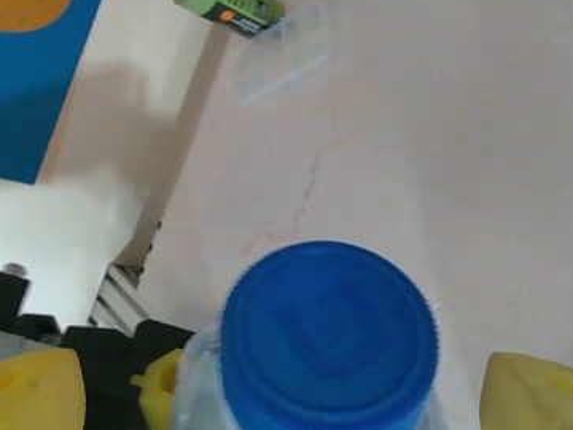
- How far is the spot at pixel x=193, y=298 from the blue cap at pixel x=328, y=352? (in inches)
- 23.1 in.
- Relative to the camera, is the spot at pixel x=101, y=112 nearer than the spot at pixel x=537, y=61?
- No.
- Where along the depth axis is the blue cap at pixel x=328, y=352, counting from the camera? (in inches)
- 3.1 in.
- How much distance lies between the spot at pixel x=101, y=112 and the spot at pixel x=537, y=48, point to point? (in inches)
- 18.6 in.
- Depth-wise, the spot at pixel x=16, y=139 or the spot at pixel x=537, y=48: which comes first?
- The spot at pixel x=537, y=48.
- Can you tell how far the spot at pixel x=174, y=175 is from the camera? (in inches)
- 29.2 in.
- What's the camera's distance to the spot at pixel x=193, y=298? (in inches)
- 25.7 in.
- At what distance from the camera does the spot at pixel x=255, y=96 appear? (in inches)
- 24.6 in.
